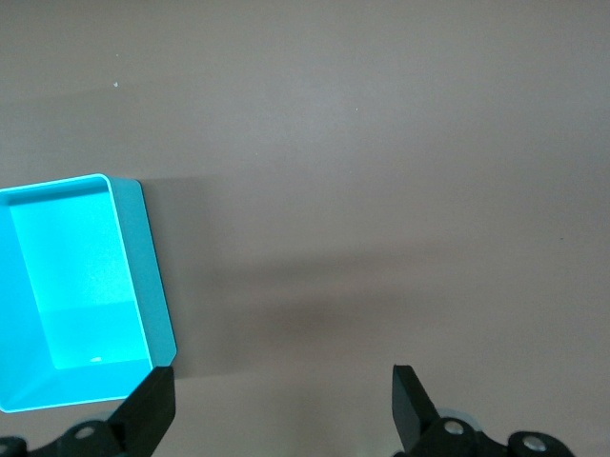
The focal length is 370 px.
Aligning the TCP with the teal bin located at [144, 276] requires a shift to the left.
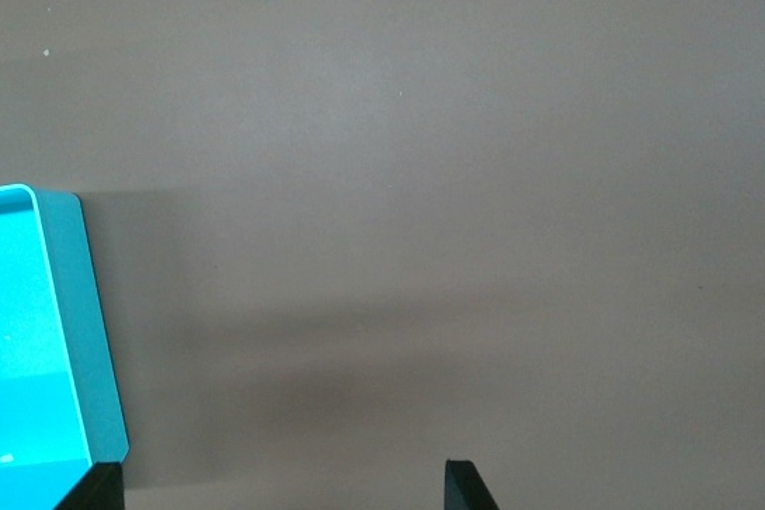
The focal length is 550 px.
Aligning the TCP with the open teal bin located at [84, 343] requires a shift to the left.
